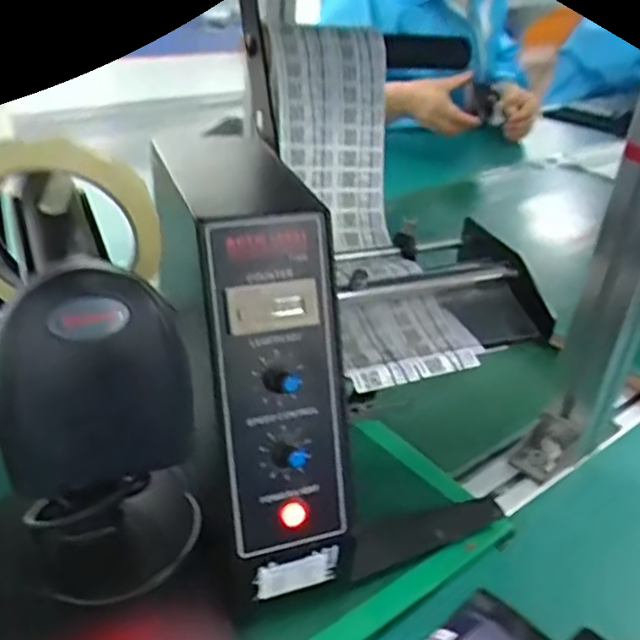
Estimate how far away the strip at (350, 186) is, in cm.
44.2
